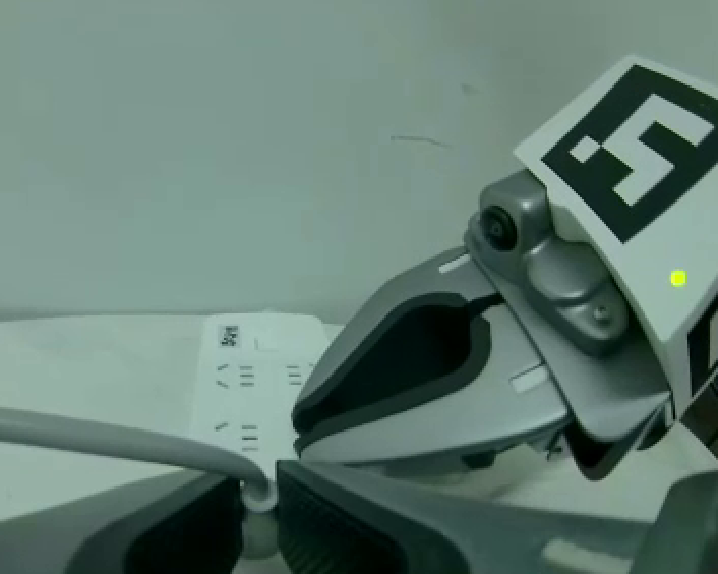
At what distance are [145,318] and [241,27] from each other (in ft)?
0.80

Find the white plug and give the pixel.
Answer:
(253, 538)

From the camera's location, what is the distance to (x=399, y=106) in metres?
0.23

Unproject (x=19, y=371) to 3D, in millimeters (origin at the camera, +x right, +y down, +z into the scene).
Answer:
(-243, 62, 130)

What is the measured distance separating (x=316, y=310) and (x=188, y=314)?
123 millimetres

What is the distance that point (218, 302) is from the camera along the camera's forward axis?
0.835 ft

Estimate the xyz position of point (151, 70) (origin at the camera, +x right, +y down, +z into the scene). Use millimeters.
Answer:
(-123, -150, 149)

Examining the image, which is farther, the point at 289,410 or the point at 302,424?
the point at 289,410

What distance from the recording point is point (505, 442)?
0.311 ft

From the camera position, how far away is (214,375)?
16.1 cm

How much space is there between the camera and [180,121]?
0.569 feet

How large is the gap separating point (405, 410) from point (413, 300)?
0.06m

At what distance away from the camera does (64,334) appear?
0.574 ft

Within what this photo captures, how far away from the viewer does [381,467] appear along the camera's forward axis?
4.20 inches

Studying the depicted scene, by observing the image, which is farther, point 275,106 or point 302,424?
point 275,106

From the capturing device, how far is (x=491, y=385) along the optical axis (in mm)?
107

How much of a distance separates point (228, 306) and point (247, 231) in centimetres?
7.5
